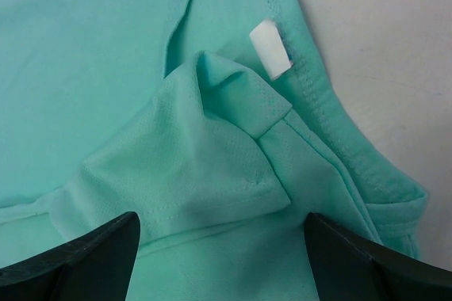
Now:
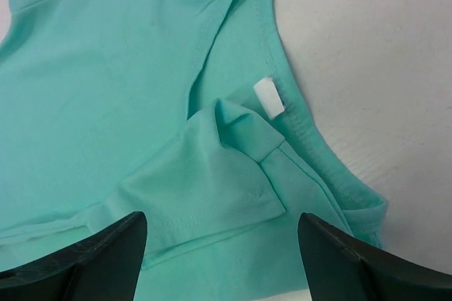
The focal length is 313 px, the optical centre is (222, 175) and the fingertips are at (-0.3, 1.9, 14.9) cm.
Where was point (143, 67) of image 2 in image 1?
[113, 16]
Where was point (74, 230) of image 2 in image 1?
[37, 217]
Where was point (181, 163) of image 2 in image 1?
[156, 139]
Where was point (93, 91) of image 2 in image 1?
[54, 48]
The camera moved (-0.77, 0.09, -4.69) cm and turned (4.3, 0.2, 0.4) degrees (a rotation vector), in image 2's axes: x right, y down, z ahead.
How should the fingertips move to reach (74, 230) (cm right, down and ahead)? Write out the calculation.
Same point in image 1: (37, 217)
Lens distortion: small
With the camera's turn undone = (37, 217) rotated by (-4.3, -0.2, -0.4) degrees = (33, 243)
Shift in x = 33 - 74 = -41 px
Pixels from centre = 33 - 222 = -189 px
Depth = (focal length * move right - pixels from centre * move ahead) / shift = (313 * (-0.77) - (-189) * (-4.69)) / (-41) = (-241.01 - 886.41) / (-41) = -1127.42 / (-41) = 27.5 cm
Right of the camera = (x - centre x) * depth / focal length = (74 - 222) * 27.5 / 313 = -13.0 cm
Down from the camera = (y - centre y) * depth / focal length = (230 - 175) * 27.5 / 313 = 4.8 cm
From the fingertips = (right, down, depth) - fingertips = (-13.0, 4.8, 27.5) - (-0.3, 1.9, 14.9) = (-12.7, 2.9, 12.6) cm
If I closed now, would that point be between the fingertips? no
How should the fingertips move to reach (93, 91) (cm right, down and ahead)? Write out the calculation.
Same point in image 1: (54, 48)
Lens distortion: small
With the camera's turn undone = (54, 48) rotated by (-4.3, -0.2, -0.4) degrees = (56, 76)
Shift in x = 56 - 93 = -37 px
Pixels from centre = 56 - 222 = -166 px
Depth = (focal length * move right - pixels from centre * move ahead) / shift = (313 * (-0.77) - (-166) * (-4.69)) / (-37) = (-241.01 - 778.54) / (-37) = -1019.55 / (-37) = 27.6 cm
Right of the camera: about -11.5 cm
Down from the camera: about -7.5 cm
From the fingertips = (right, down, depth) - fingertips = (-11.5, -7.5, 27.6) - (-0.3, 1.9, 14.9) = (-11.2, -9.4, 12.7) cm
If I closed now, would that point be between the fingertips? no
